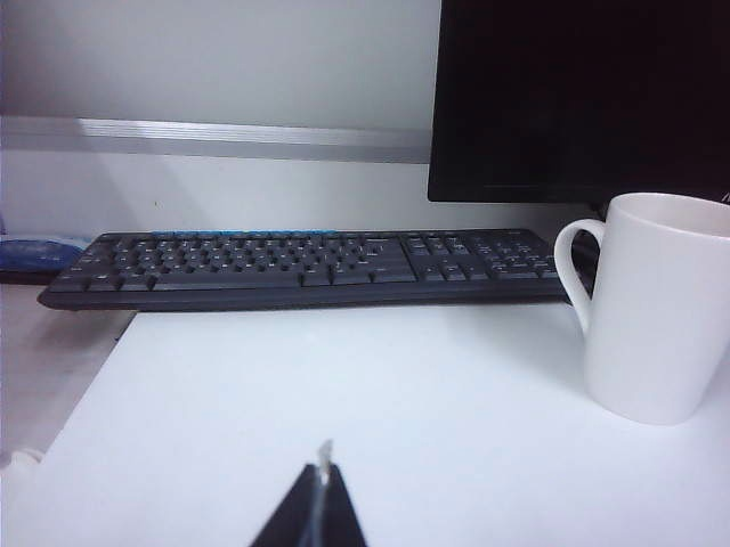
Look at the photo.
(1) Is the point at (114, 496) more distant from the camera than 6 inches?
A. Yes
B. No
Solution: A. Yes
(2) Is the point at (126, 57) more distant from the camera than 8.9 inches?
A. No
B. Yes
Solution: B. Yes
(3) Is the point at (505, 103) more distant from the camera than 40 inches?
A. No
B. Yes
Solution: A. No
